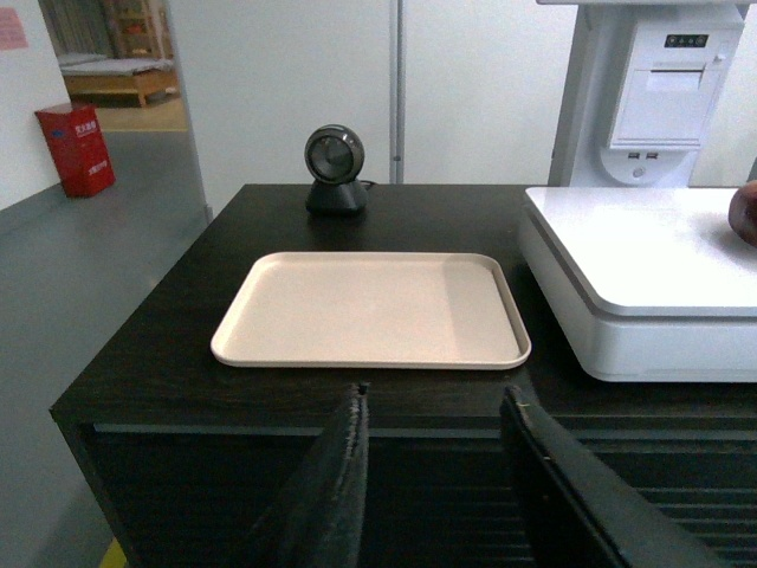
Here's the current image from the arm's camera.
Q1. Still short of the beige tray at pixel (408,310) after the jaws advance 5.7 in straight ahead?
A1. Yes.

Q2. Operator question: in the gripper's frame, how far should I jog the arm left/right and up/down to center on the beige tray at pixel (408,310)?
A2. Right 0.5 in, down 8.2 in.

